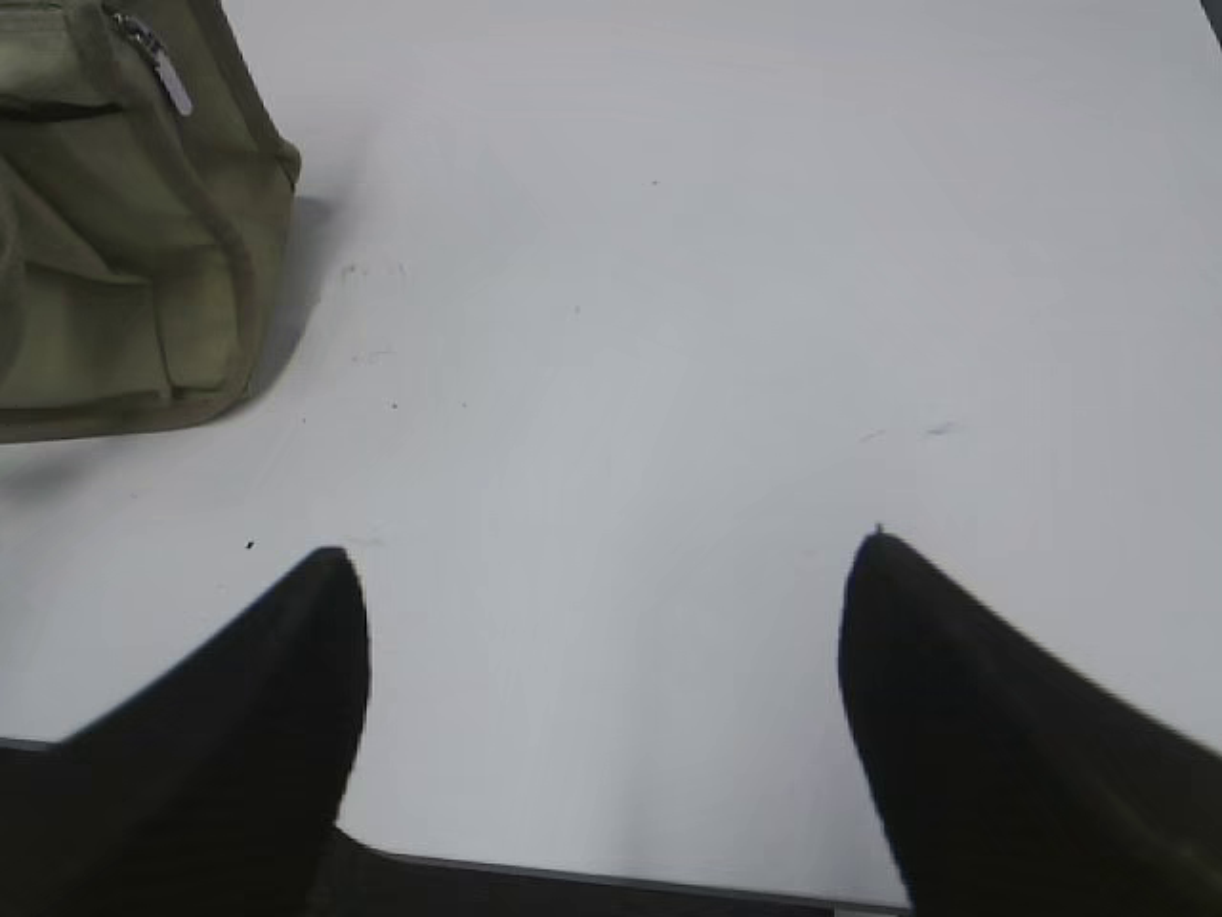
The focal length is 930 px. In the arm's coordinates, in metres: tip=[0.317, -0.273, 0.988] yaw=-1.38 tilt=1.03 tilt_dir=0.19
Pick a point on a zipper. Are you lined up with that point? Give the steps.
Zipper: at (134, 29)
Spot straight below the gripper: (587, 898)
Gap right in the picture ≈ -0.160 m
Gap up in the picture ≈ 0.254 m
Picture right, in the arm's axes = (cos(yaw), sin(yaw)) = (cos(-1.38), sin(-1.38)) = (0.190, -0.982)
Picture up, in the arm's axes = (-sin(yaw), cos(yaw)) = (0.982, 0.190)
Move = gap right * picture right + gap up * picture up = -0.160 * (0.190, -0.982) + 0.254 * (0.982, 0.190) = (0.219, 0.205) m
Goal = tip + move = (0.317, -0.273) + (0.219, 0.205) = (0.536, -0.068) m
Distance to move = sqrt(0.219^2 + 0.205^2) = 0.300 m
Lined up (within 0.02 m)? 0.300 >= 0.02, so no
